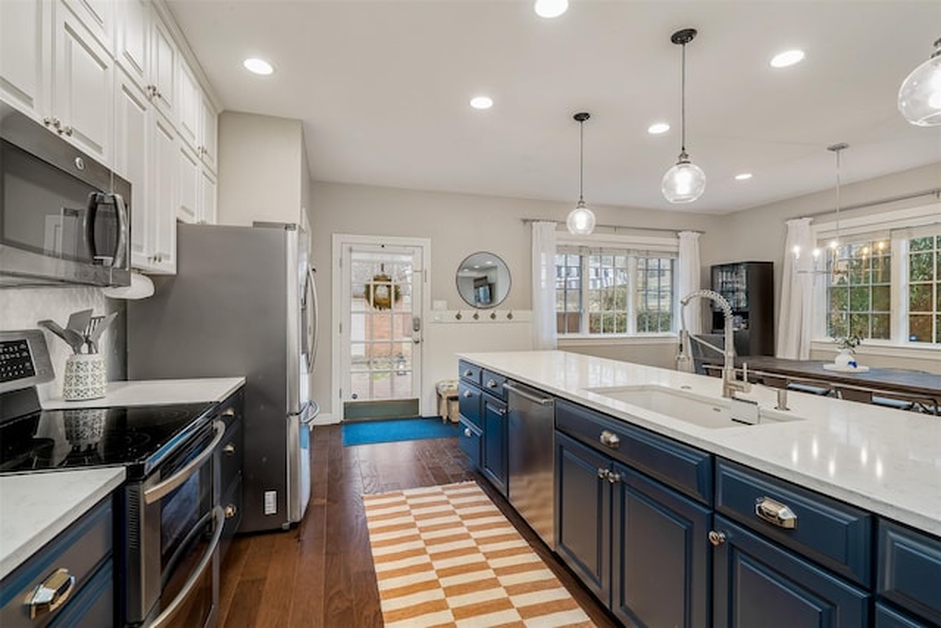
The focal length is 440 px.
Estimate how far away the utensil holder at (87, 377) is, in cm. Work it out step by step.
Opposite edges: (84, 353), (84, 401)
Actual size ~ 18.6 cm
Apparent size = 401 - 353 = 48 px
Distance from the camera = focal length * actual size / apparent size = 440 * 18.6 / 48 = 170.5 cm
